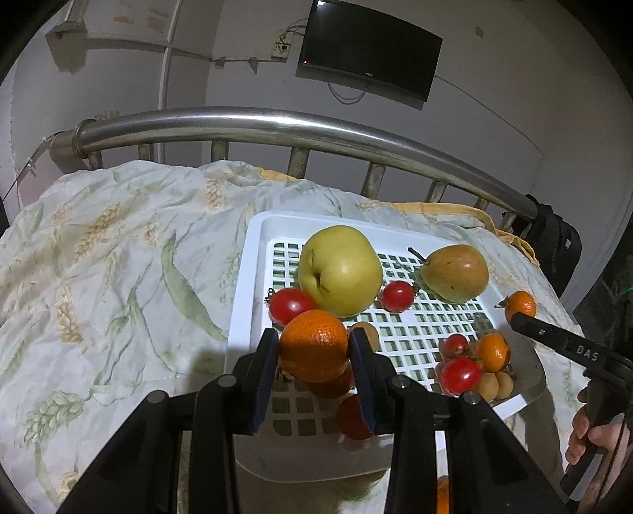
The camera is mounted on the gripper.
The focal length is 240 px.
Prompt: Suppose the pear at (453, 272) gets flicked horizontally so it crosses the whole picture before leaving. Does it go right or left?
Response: Left.

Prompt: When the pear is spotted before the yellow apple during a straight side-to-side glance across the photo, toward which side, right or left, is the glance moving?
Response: Left.

